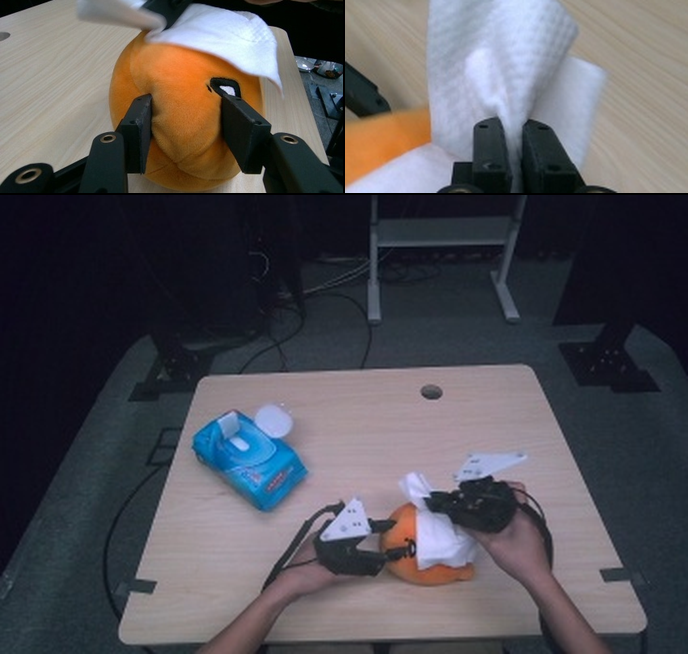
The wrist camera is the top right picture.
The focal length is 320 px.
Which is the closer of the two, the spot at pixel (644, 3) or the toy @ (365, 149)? the toy @ (365, 149)
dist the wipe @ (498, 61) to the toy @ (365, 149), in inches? 2.4 inches
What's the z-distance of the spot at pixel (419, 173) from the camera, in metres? 0.105 metres
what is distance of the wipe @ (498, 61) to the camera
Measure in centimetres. 11.7 centimetres
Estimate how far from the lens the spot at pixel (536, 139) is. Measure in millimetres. 91 millimetres
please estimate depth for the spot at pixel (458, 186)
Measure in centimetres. 7.0 centimetres
